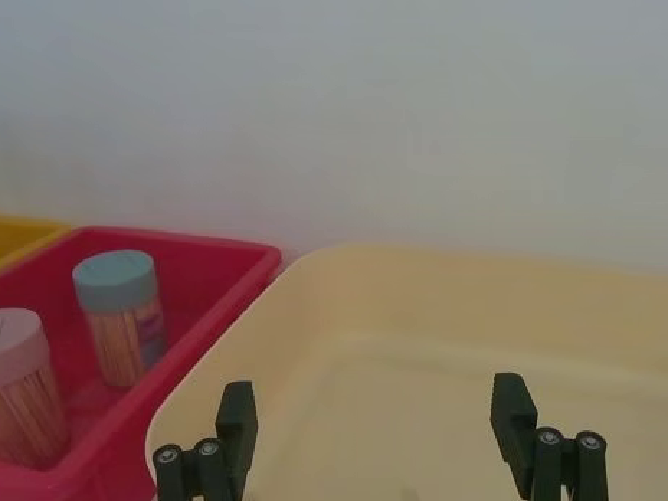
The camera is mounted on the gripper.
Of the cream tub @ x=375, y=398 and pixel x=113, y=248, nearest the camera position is the cream tub @ x=375, y=398.
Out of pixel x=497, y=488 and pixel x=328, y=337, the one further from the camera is pixel x=328, y=337.
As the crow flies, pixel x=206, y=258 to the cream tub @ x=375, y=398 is 6.5 inches.
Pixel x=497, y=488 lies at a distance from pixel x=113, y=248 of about 13.0 inches.
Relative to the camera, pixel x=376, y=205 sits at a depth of 16.2 inches.
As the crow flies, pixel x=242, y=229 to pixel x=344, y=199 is 3.4 inches.
